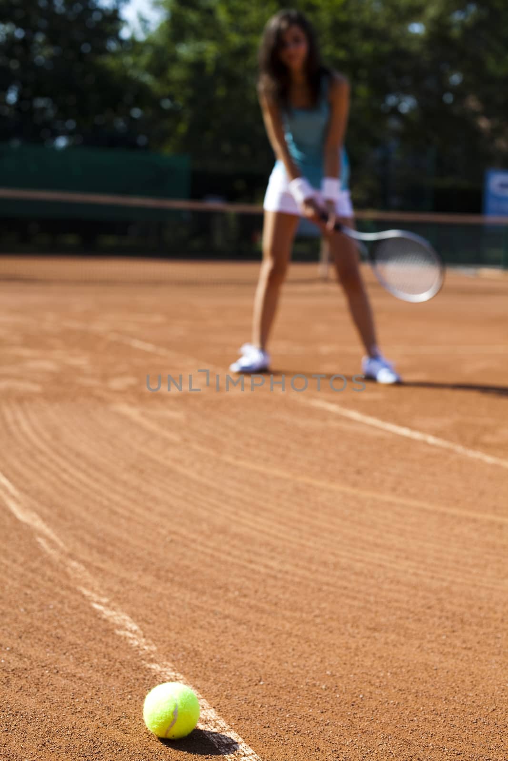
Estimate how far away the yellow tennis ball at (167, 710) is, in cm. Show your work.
Endpoints: (142, 712), (200, 712)
Actual span: about 11.6 cm
Span in the image = 200 - 142 = 58 px
Focal length: about 940 px
Distance = focal length * actual span / span in the image = 940 * 11.6 / 58 = 188.0 cm
